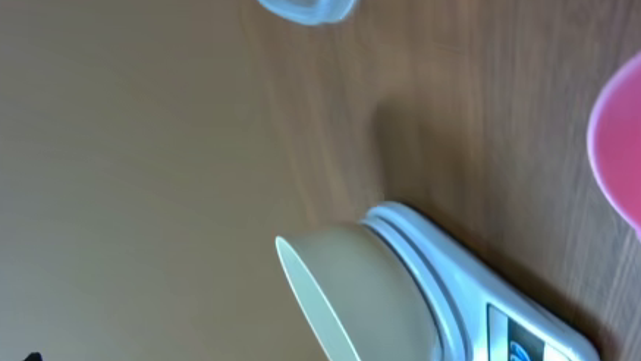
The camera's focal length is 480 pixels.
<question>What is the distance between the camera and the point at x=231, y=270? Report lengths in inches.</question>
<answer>28.2in.</answer>
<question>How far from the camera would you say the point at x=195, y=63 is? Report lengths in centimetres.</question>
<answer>55.9cm.</answer>
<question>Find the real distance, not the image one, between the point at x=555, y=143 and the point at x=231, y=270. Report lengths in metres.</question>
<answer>0.575m.</answer>
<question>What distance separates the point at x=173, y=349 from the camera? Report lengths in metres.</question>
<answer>0.733m.</answer>
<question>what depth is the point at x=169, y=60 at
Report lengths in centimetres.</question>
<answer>54.3cm.</answer>
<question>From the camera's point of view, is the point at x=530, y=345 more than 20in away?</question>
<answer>No.</answer>
